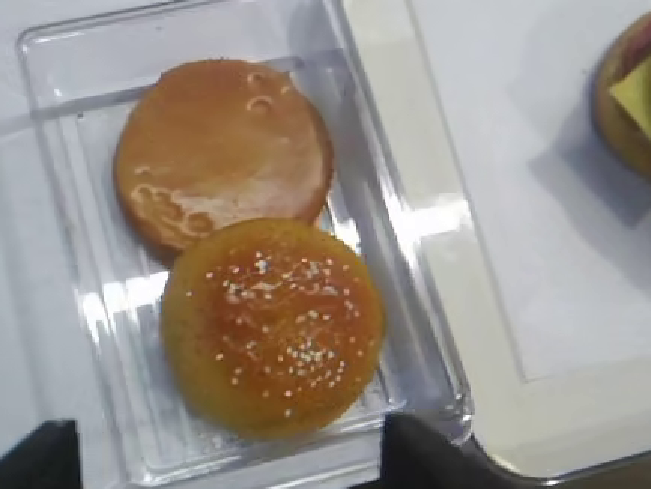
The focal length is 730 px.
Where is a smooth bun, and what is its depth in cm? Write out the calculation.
Position in the image: (223, 155)
Endpoints: (114, 177), (323, 125)
Apparent size = √((323 − 114)² + (177 − 125)²) = 215 px
Actual size ≈ 9.4 cm
Depth = focal length × actual size / apparent size = 730 × 9.4 / 215 = 31.9 cm
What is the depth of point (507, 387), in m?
0.322
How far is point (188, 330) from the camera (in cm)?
28.7
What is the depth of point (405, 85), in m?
0.348
